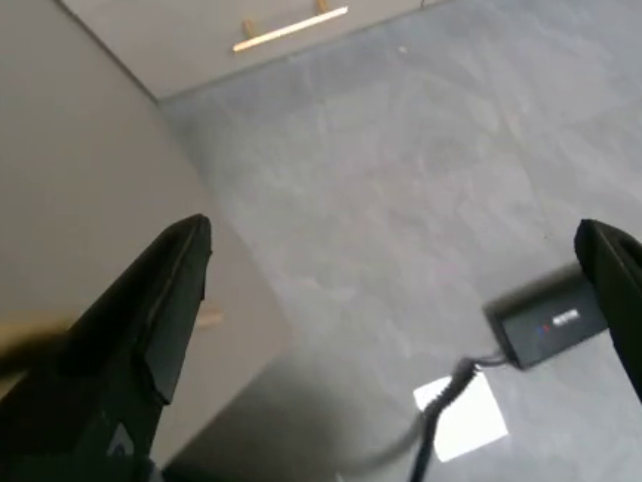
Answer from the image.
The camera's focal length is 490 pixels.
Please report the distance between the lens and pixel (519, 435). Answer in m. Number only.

0.712

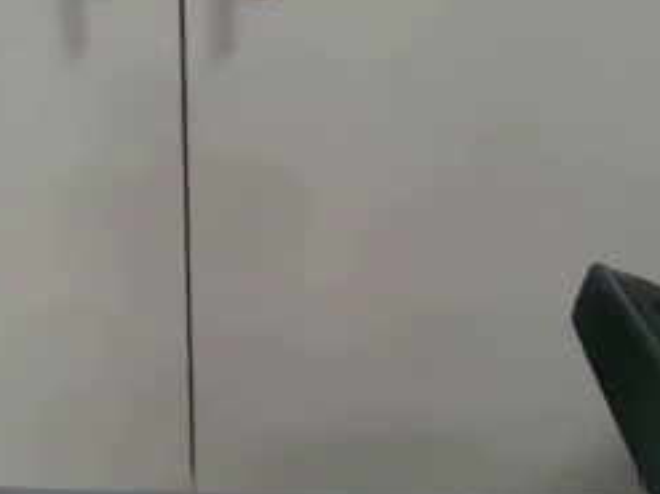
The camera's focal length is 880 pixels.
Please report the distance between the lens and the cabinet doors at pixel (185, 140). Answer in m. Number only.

0.521

